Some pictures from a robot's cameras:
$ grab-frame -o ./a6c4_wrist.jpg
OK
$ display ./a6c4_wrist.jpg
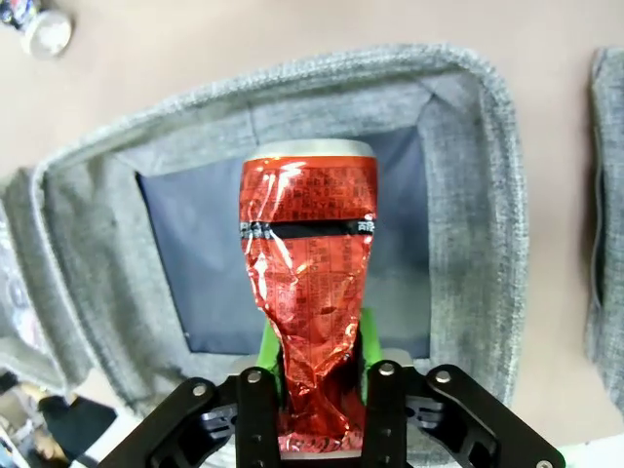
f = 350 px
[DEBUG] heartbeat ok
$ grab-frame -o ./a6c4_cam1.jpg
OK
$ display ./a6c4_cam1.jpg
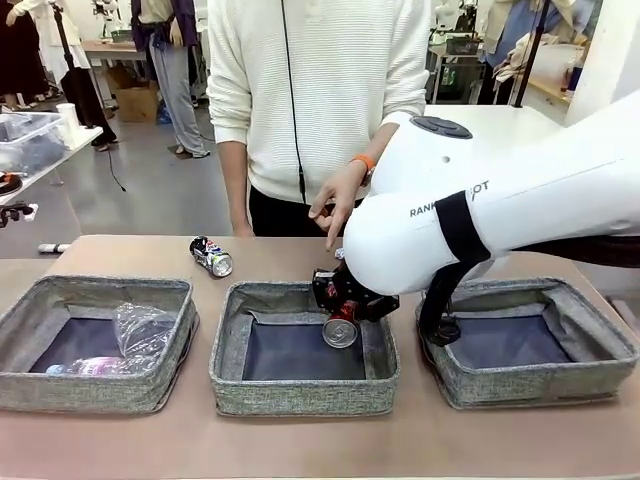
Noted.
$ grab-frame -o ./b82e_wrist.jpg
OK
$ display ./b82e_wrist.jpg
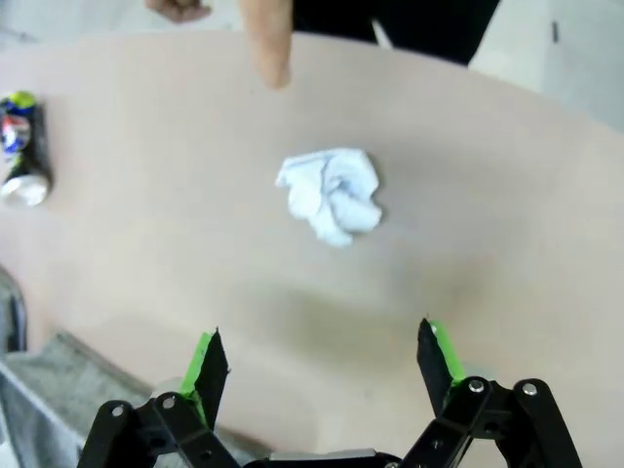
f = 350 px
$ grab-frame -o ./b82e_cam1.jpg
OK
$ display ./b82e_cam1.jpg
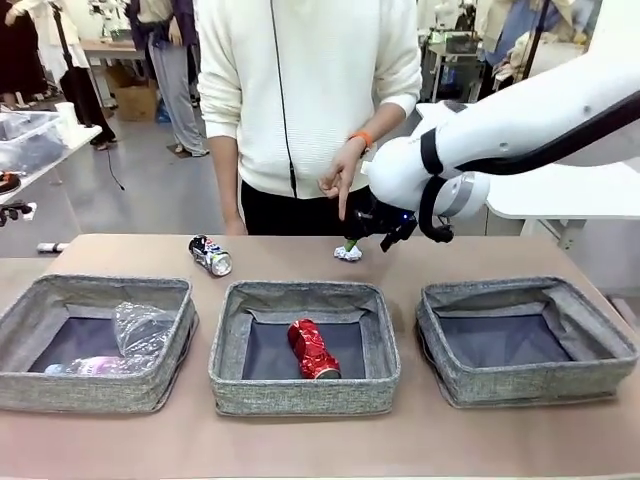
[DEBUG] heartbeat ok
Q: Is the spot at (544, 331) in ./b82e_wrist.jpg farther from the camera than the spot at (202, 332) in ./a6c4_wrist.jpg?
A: No
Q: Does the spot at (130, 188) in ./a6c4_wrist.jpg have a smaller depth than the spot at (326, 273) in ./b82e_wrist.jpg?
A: No
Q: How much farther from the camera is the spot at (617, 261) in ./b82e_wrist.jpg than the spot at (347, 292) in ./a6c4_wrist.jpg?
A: 49 millimeters
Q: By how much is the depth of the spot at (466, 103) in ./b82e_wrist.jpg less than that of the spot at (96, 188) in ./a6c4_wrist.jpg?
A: 59 millimeters
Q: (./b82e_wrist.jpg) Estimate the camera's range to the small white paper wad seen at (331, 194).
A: About 186 millimeters
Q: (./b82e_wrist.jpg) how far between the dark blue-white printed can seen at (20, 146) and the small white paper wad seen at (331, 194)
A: About 297 millimeters
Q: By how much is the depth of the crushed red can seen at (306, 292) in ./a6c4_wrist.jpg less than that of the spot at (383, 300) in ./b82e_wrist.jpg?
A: 92 millimeters
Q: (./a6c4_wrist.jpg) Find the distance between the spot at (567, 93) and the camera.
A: About 160 millimeters
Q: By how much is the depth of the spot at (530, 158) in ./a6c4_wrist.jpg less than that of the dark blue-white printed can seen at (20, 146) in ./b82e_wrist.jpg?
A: 67 millimeters
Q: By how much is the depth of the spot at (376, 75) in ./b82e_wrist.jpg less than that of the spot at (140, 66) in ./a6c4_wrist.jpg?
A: 37 millimeters
